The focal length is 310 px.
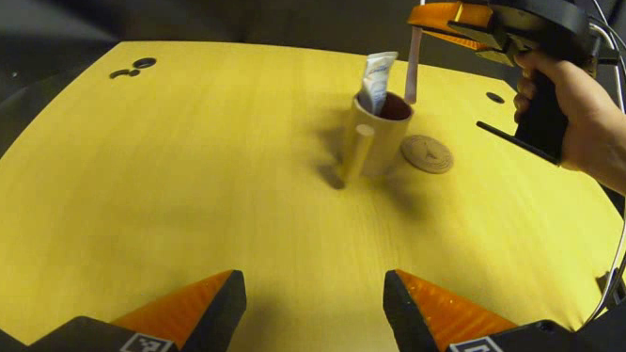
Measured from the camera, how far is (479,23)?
19.0cm

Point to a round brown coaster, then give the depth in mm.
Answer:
(428, 155), 443 mm

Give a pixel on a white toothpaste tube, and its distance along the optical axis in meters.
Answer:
(377,75), 0.326 meters

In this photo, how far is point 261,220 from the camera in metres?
0.33

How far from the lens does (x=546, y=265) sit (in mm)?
319

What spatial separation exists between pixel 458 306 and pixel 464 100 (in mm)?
619

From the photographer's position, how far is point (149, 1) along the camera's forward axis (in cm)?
48.2

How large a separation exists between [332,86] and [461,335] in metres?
0.53

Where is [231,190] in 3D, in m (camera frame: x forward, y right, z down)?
(0.349, -0.097, 0.021)

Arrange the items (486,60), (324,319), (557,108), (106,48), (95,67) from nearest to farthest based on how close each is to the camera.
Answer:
(557,108) → (324,319) → (95,67) → (106,48) → (486,60)

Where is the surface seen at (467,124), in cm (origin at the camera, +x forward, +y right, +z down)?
(52.8, 30.4, -10.8)

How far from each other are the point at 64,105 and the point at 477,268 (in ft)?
2.33

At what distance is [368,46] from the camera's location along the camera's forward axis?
25.22 inches

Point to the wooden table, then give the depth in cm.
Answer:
[172,174], 35.0 cm

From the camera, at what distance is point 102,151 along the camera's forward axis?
0.35 metres

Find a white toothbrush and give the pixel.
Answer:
[414, 45]

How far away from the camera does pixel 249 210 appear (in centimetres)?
33.4

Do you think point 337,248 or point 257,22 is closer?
point 337,248

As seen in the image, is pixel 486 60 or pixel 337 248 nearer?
pixel 337 248

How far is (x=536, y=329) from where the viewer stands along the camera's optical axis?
0.07 meters

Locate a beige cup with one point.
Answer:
(380, 136)

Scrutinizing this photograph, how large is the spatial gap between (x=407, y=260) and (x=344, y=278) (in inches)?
3.06
